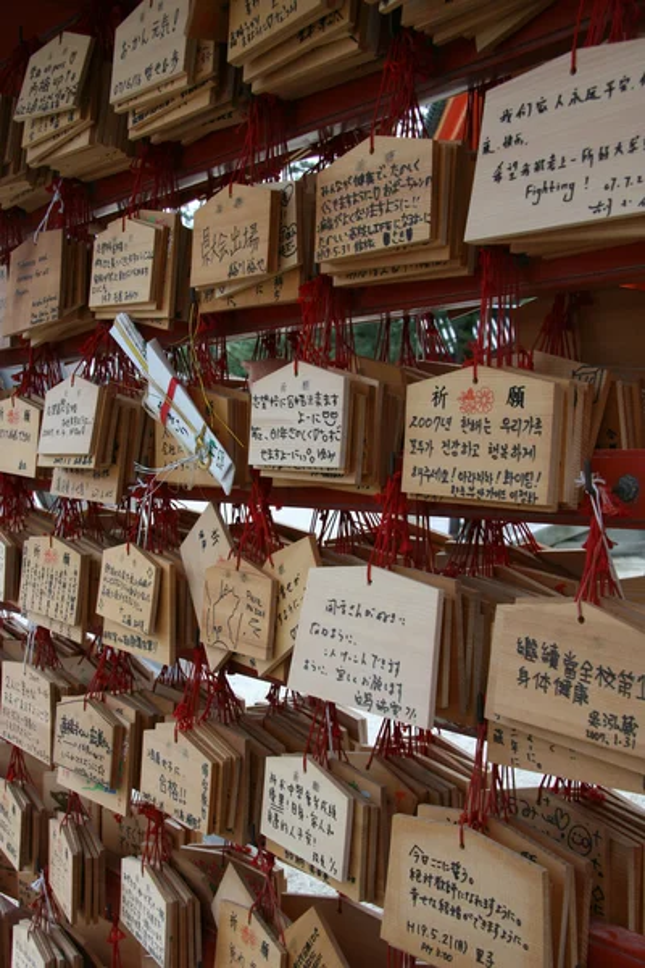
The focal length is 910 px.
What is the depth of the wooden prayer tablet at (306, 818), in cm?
119.5
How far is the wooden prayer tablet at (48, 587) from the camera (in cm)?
166.3
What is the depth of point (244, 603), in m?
1.28
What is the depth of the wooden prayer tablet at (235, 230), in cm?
123.8
